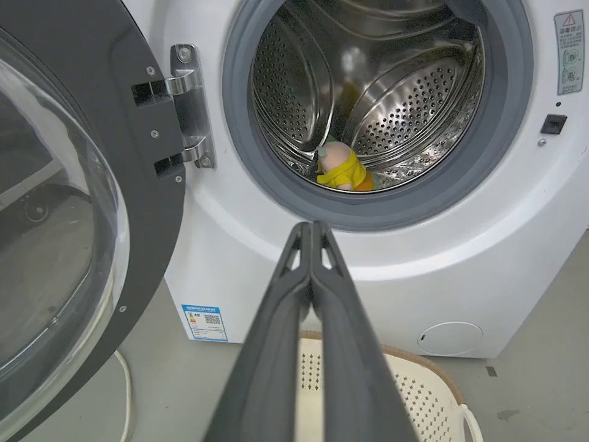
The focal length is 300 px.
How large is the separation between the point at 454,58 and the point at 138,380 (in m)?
0.917

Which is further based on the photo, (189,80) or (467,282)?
(467,282)

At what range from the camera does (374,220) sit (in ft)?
1.370

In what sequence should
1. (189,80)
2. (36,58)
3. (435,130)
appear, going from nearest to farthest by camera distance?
(36,58) < (189,80) < (435,130)

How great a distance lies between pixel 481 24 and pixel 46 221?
0.473 metres

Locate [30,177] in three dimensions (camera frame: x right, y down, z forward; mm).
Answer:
(-200, -33, 234)

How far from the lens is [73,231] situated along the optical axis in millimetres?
281

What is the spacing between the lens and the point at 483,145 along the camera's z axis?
34.2 centimetres

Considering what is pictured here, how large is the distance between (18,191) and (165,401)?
47.9 cm

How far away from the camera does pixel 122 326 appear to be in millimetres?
351

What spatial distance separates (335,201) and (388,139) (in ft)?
1.162

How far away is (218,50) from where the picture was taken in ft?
1.041

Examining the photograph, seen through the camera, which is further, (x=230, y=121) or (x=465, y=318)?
(x=465, y=318)

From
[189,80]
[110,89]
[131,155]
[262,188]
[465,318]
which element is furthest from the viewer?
[465,318]

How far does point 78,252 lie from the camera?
0.292 metres

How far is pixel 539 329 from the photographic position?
0.631 meters

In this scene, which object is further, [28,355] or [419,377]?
[419,377]

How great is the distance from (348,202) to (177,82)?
284 mm

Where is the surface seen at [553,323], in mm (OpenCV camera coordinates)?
(603, 240, 641)

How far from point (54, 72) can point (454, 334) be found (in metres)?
0.634

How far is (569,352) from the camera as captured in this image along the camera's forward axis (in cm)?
58.3

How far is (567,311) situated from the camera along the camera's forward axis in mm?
661

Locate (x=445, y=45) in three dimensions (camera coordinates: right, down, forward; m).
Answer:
(0.314, -0.370, 0.587)
